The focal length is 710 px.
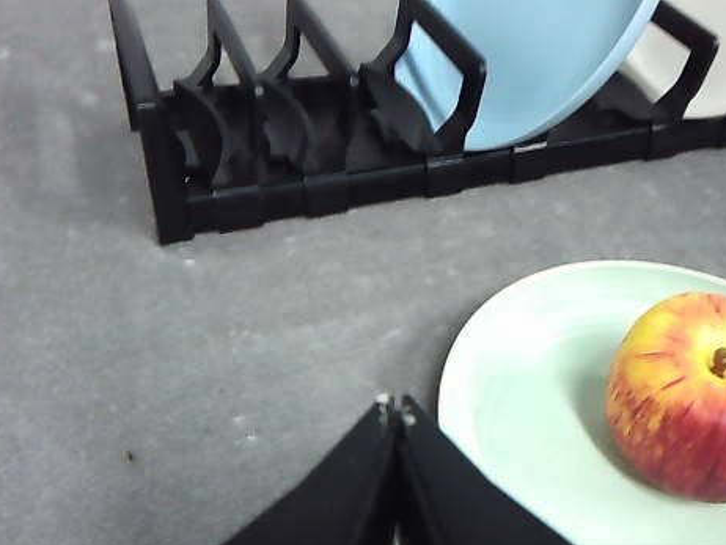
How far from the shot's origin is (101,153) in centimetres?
41.5

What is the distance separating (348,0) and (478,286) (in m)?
0.343

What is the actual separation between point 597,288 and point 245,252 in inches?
6.84

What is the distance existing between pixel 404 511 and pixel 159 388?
0.209 metres

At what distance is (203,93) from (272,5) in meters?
0.194

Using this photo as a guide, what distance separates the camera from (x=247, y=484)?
26.9 cm

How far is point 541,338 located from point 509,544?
25.0 cm

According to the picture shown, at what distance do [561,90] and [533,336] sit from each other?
13.5 cm

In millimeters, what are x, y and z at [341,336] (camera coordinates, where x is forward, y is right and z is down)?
(325, -10, 29)

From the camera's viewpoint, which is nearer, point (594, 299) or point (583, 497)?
point (583, 497)

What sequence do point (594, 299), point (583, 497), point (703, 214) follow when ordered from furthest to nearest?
point (703, 214) > point (594, 299) > point (583, 497)

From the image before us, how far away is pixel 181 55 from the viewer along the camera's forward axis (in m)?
0.505

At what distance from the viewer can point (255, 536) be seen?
0.084 metres

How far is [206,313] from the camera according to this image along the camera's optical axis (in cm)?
33.0

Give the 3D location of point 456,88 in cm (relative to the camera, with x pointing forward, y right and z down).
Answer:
(45.2, 5.9, -11.7)

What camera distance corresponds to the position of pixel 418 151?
40.6 centimetres

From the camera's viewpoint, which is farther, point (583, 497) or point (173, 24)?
point (173, 24)

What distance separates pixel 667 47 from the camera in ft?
1.515

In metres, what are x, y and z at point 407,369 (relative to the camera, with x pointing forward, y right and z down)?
(0.314, 0.020, 0.043)

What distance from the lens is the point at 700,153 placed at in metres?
0.467

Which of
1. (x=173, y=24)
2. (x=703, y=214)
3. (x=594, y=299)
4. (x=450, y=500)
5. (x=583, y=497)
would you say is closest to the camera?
(x=450, y=500)

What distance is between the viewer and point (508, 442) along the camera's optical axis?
0.286 m

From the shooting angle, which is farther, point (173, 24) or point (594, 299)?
point (173, 24)
